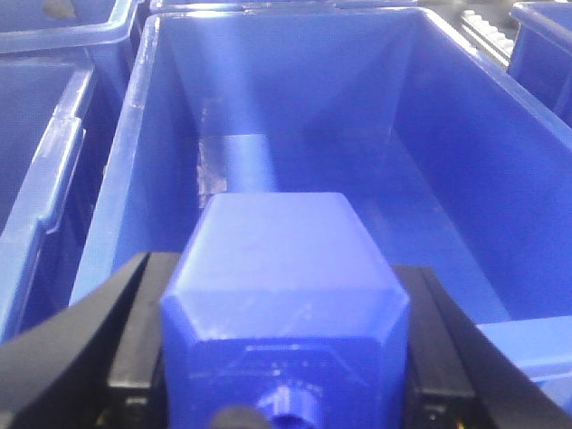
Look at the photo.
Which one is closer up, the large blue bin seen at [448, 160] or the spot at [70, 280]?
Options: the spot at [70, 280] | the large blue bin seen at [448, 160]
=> the spot at [70, 280]
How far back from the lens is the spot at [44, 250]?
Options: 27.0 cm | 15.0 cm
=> 27.0 cm
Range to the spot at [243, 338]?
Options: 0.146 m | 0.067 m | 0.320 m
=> 0.067 m
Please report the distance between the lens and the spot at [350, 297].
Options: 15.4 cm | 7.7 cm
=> 7.7 cm
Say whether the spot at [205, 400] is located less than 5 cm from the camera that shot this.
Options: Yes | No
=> No
